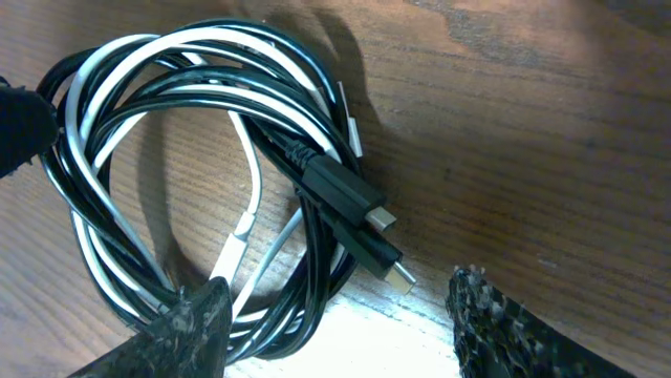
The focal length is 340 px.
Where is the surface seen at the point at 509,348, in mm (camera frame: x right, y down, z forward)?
(32, 29, 61)

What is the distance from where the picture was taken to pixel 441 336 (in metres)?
0.109

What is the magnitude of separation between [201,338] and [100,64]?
0.302 ft

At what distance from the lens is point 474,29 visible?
0.335 ft

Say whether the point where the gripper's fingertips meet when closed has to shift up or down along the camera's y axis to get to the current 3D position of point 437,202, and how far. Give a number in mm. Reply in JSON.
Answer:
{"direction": "up", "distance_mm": 30}

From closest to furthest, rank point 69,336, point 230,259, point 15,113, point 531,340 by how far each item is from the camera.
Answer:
point 531,340 → point 15,113 → point 230,259 → point 69,336

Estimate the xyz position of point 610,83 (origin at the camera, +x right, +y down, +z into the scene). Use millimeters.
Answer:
(75, -28, 91)

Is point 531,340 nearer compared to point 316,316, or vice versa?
point 531,340

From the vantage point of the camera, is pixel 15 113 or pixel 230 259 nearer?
pixel 15 113

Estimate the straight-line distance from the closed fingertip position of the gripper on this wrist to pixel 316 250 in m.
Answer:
0.018

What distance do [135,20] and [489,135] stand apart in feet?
0.504

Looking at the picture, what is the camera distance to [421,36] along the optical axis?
108mm

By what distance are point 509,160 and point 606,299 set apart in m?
0.046

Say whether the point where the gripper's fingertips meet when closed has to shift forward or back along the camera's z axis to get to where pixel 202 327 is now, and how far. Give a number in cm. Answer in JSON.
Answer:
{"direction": "back", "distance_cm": 2.1}

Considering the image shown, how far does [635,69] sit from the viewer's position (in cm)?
8.9

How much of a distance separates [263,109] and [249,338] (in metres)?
0.073

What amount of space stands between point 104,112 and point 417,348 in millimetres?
130

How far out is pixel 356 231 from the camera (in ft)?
0.283

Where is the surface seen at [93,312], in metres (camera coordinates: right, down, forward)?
(-0.117, 0.061, 0.166)

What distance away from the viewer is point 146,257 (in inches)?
5.11

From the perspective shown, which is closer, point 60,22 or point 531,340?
point 531,340

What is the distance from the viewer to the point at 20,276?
0.610 feet

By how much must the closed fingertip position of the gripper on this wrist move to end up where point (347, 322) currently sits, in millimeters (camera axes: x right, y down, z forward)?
(6, 13, 25)

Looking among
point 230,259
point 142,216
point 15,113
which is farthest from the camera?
point 142,216

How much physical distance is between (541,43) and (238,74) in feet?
0.288

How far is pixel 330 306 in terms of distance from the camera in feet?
0.400

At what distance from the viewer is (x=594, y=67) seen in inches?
3.63
